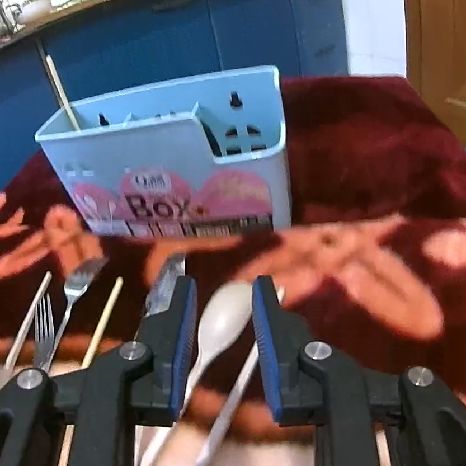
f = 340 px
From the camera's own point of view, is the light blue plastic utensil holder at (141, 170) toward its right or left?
left
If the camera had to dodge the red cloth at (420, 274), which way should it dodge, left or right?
left
